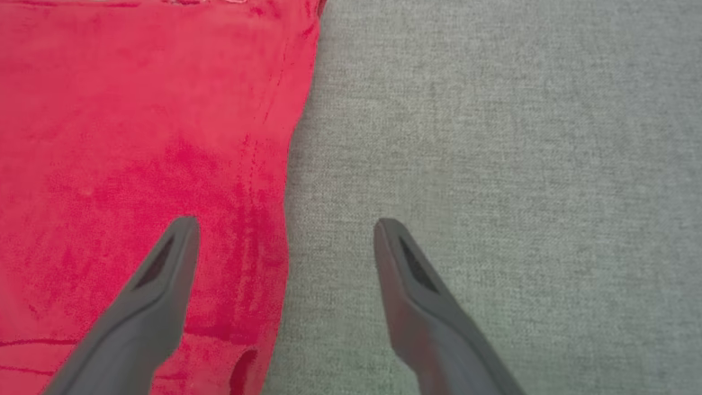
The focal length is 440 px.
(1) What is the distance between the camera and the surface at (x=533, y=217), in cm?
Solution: 16.7 centimetres
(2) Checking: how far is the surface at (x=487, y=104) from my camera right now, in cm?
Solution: 18.5 centimetres
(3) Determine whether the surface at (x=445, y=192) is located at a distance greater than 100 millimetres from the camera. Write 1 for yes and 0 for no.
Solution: 1
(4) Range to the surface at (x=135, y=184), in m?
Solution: 0.165 metres
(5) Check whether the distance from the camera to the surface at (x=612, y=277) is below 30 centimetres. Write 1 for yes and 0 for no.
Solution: 1
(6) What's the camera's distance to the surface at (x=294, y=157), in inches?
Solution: 6.8 inches
